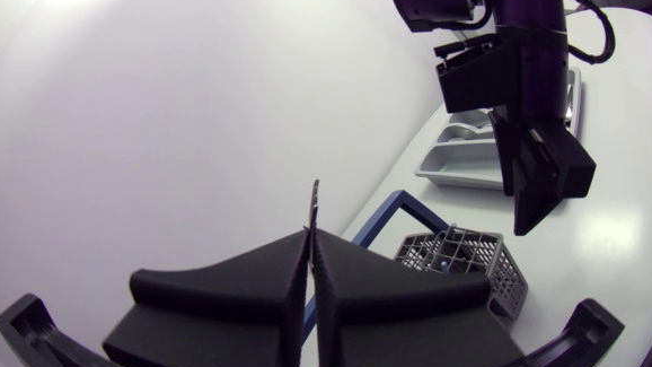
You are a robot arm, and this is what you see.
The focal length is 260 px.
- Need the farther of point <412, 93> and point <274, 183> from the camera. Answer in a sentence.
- Point <412, 93> sits farther back.
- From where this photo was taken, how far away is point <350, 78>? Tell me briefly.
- About 32.1 in from the camera.
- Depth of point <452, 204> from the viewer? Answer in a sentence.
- I'd say 18.1 in.
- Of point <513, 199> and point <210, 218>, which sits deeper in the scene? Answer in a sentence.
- That's point <210, 218>.
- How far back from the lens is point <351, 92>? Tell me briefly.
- 32.1 in, roughly.
